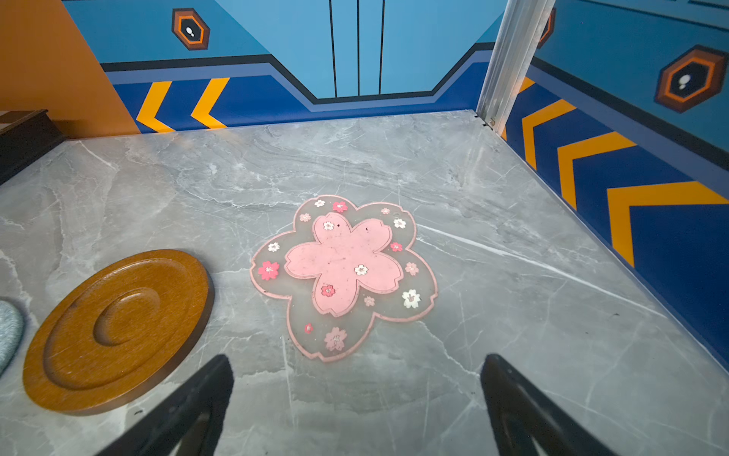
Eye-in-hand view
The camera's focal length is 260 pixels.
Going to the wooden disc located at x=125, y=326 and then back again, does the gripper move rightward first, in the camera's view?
no

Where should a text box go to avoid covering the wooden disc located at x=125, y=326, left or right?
right

